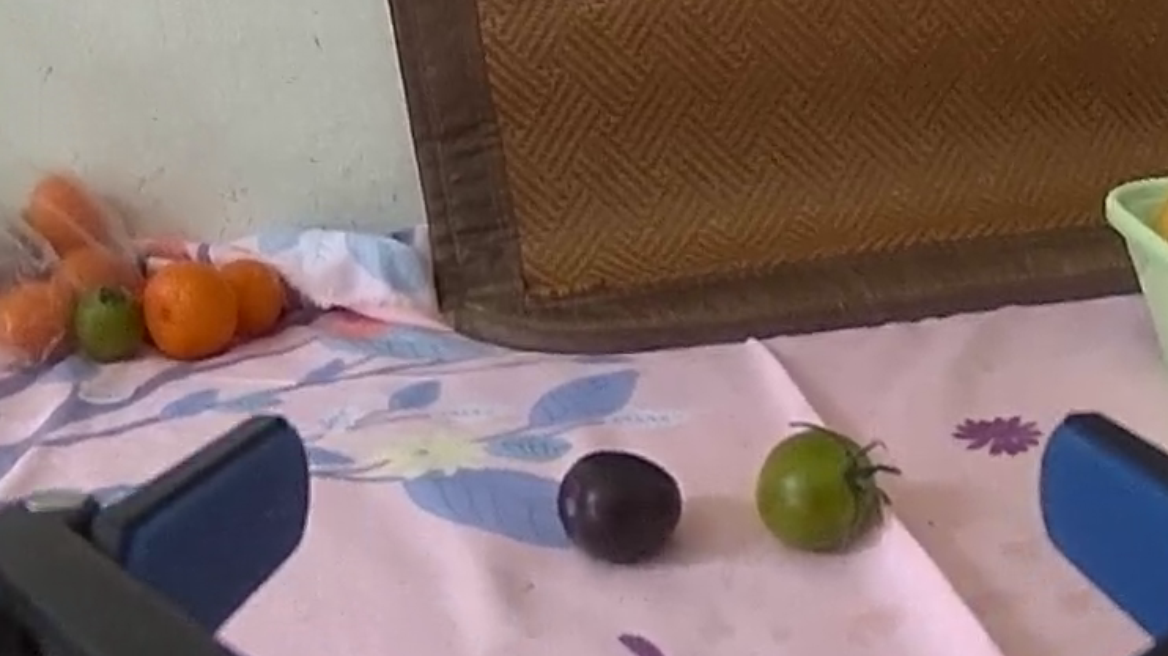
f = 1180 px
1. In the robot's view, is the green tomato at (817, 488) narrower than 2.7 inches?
Yep
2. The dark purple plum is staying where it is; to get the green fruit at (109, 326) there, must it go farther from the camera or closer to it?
closer
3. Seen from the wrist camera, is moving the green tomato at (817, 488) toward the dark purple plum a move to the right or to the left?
left
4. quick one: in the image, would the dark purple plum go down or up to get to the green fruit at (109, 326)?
up
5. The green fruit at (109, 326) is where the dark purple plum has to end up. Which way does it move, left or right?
left
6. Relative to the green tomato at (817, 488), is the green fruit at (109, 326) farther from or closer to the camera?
farther
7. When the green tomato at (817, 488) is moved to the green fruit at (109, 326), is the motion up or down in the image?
up
